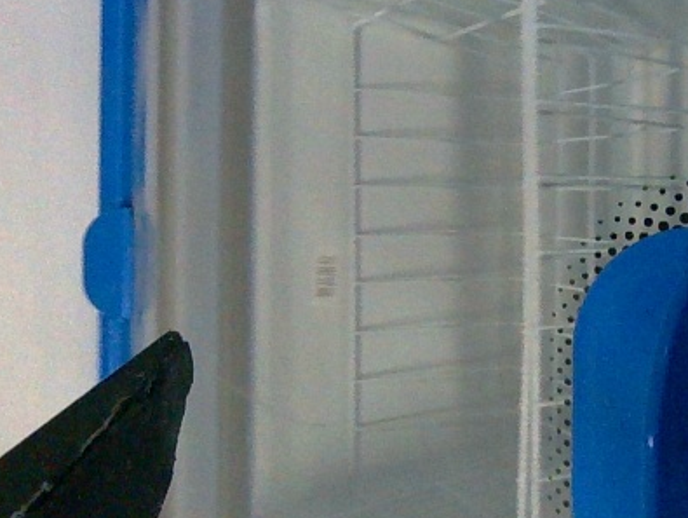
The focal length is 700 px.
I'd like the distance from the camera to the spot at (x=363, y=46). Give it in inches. around 22.0 inches
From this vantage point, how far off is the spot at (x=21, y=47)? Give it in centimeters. around 52.9 centimeters
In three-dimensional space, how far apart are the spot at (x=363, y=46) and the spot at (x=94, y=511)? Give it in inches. around 20.5 inches
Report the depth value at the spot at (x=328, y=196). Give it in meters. around 0.560 meters
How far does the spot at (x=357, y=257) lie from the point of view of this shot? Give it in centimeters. around 57.0 centimeters
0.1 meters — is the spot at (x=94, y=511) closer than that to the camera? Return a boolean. true
